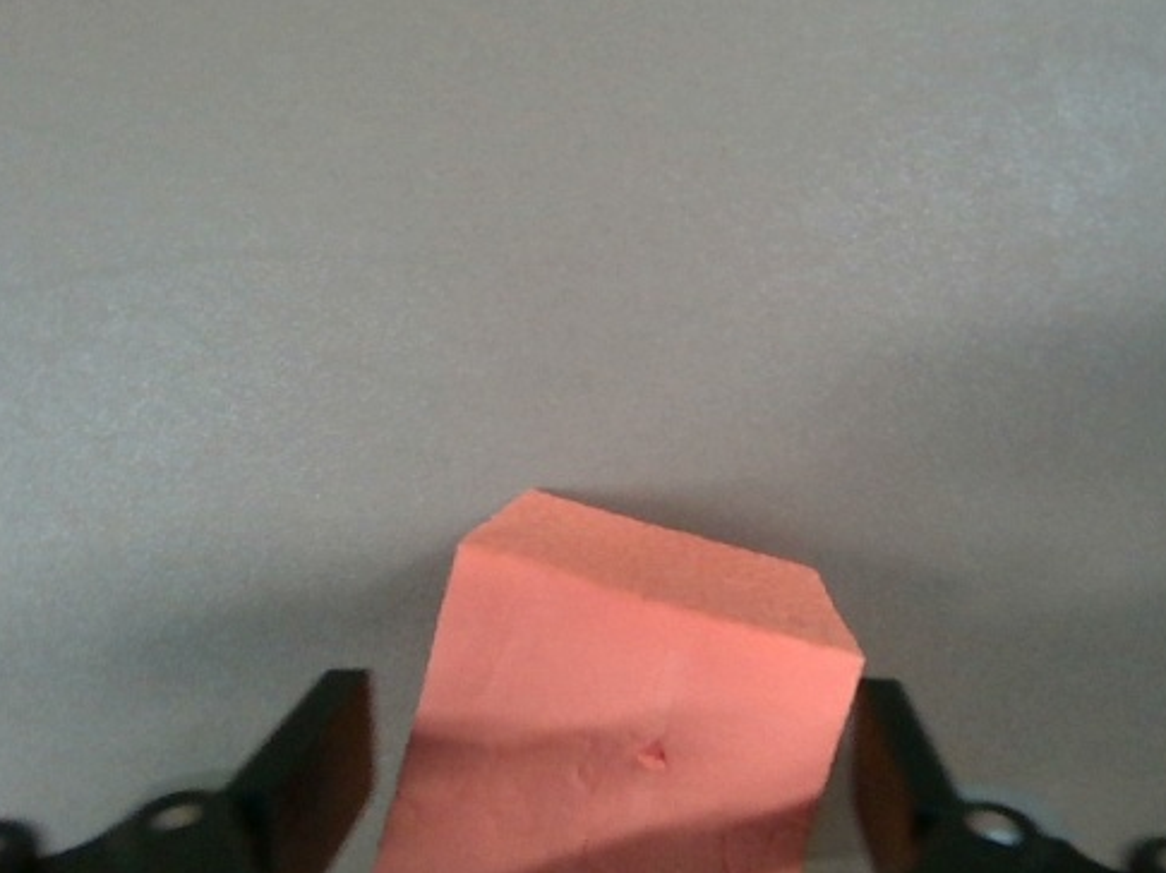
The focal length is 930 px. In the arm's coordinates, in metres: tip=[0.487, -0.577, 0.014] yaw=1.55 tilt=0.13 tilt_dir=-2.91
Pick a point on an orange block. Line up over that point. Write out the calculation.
Orange block: pixel (641, 684)
Where the gripper would land: (613, 740)
Gap right in the picture ≈ 0.009 m
Gap up in the picture ≈ 0.020 m
Picture right, in the arm's axes = (cos(yaw), sin(yaw)) = (cos(1.55), sin(1.55)) = (0.021, 1.000)
Picture up, in the arm's axes = (-sin(yaw), cos(yaw)) = (-1.000, 0.021)
Move = gap right × picture right + gap up × picture up = 0.009 × (0.021, 1.000) + 0.020 × (-1.000, 0.021) = (-0.020, 0.009) m
New position = tip + move = (0.487, -0.577) + (-0.020, 0.009) = (0.467, -0.568) m
Length of the move = √((-0.020)² + 0.009²) = 0.022 m
Already lined up (within 0.02 m)? 0.022 ≥ 0.02, so no
